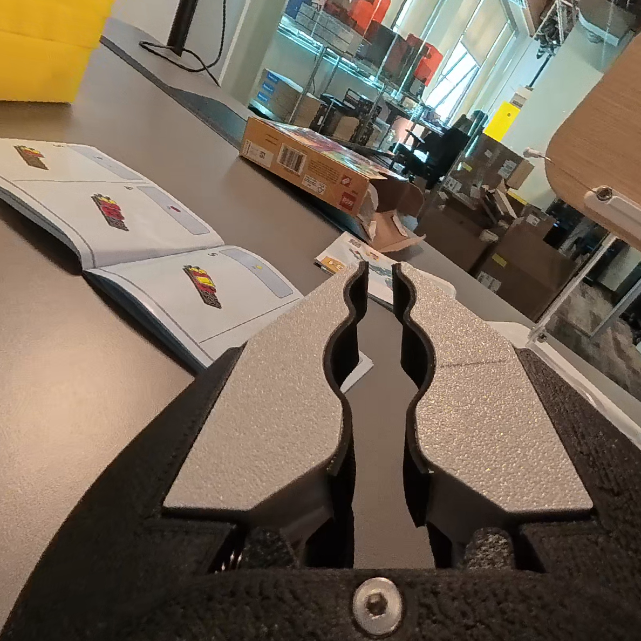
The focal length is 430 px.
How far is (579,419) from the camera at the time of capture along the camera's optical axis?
73 millimetres

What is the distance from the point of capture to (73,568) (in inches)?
2.53

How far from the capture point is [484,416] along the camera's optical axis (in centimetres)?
7.6

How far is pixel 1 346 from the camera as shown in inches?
7.31

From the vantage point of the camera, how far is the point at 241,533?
6.6 centimetres

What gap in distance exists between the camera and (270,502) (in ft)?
0.223

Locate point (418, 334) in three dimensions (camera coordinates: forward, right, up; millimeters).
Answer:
(99, 24, -3)

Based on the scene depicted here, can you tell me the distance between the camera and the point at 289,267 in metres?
0.342

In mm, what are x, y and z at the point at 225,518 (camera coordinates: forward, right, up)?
(68, -13, -29)

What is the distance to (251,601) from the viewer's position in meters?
0.054

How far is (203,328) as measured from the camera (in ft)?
0.759

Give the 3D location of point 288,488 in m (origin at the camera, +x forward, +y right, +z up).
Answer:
(0.069, -0.004, -0.026)
